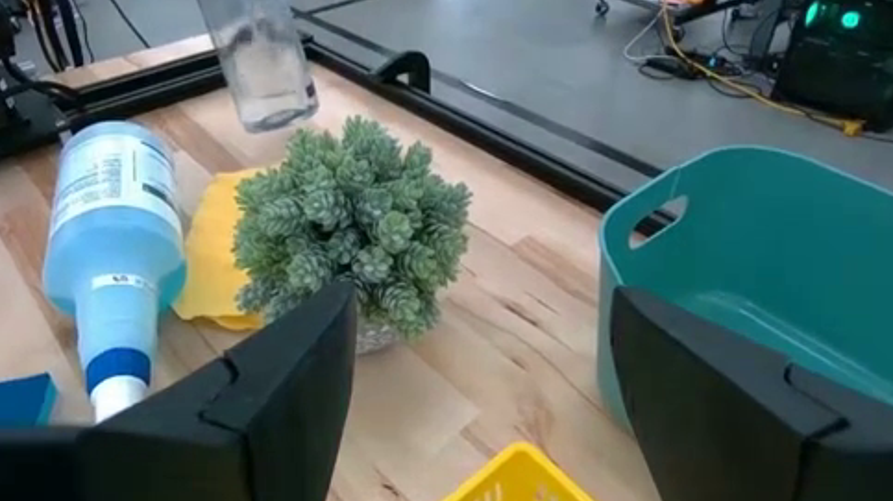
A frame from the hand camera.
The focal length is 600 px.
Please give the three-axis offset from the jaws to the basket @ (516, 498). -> About 1.3 inches right, 7.2 inches down and 5.1 inches forward.
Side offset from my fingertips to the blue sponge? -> 10.2 inches left to line up with the blue sponge.
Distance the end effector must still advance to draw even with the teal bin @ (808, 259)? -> About 10.3 inches along the axis.
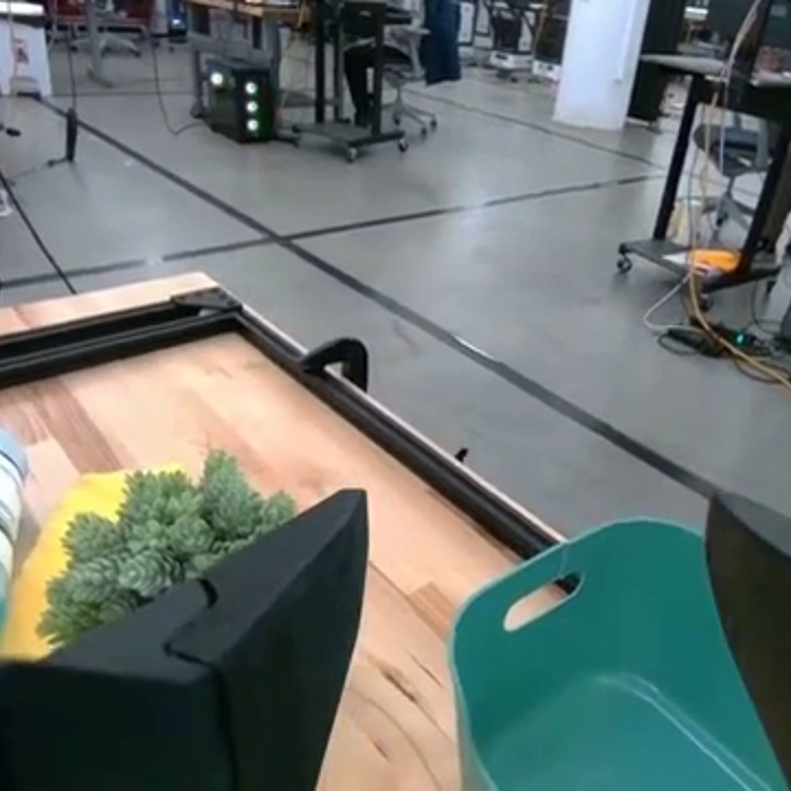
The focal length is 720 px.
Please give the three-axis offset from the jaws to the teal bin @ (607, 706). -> About 2.9 inches right, 11.2 inches down and 10.1 inches forward.
